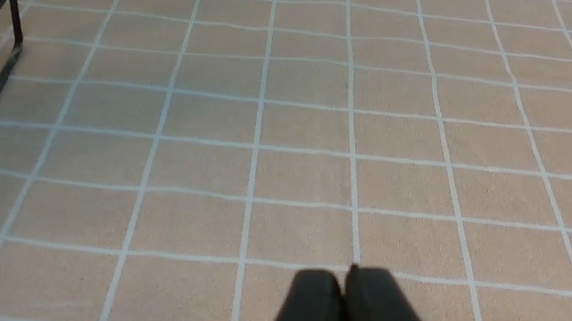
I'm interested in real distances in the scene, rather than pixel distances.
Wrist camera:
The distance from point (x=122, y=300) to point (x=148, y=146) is 99 millimetres.
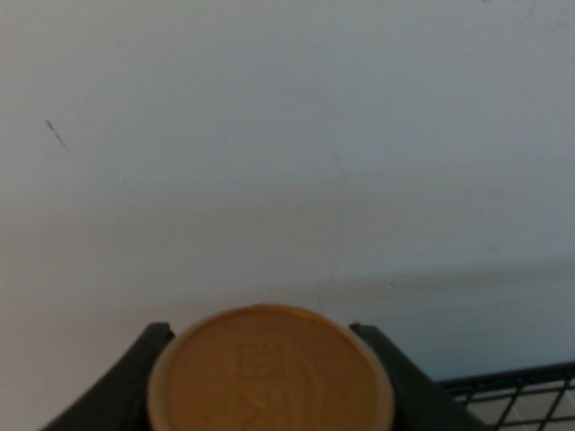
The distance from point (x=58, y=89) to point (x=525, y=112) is 212 millimetres.
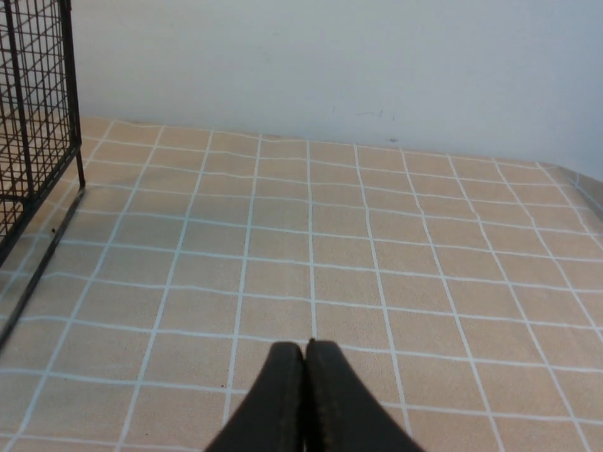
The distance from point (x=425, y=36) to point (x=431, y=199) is 160 millimetres.
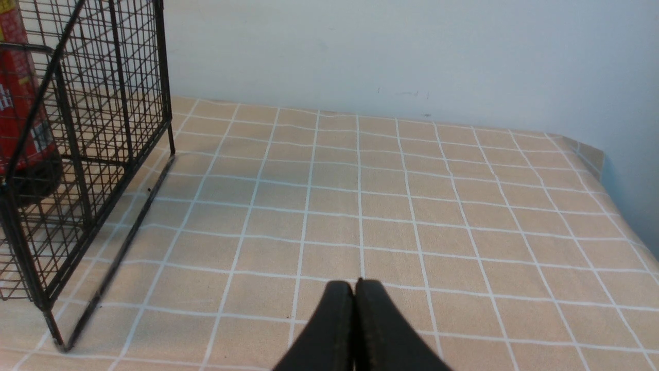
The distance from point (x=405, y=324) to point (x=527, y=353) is 263 millimetres.
